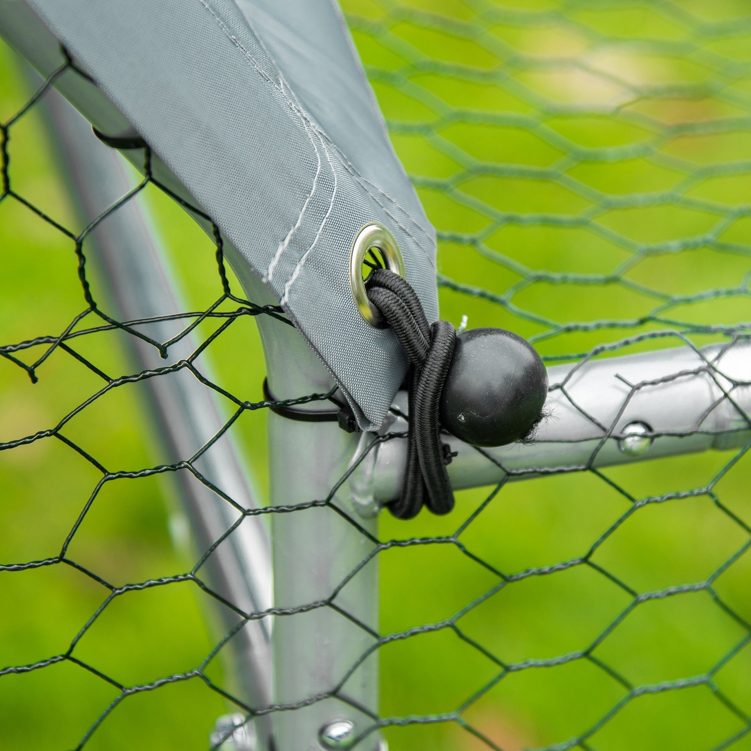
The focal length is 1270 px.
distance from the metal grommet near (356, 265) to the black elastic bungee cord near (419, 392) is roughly 34 millimeters
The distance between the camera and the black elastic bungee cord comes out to 302 millimeters.
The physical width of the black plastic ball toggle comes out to 28 millimeters.
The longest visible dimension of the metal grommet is 22 millimeters.
